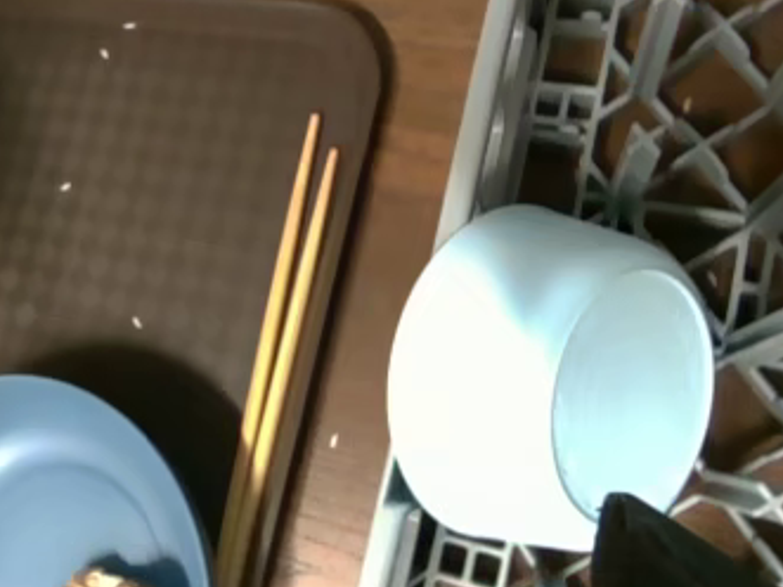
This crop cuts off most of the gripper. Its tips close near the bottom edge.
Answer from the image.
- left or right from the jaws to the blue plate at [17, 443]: left
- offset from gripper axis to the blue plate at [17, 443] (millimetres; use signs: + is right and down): -138, 161
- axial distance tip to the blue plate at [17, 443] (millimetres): 241
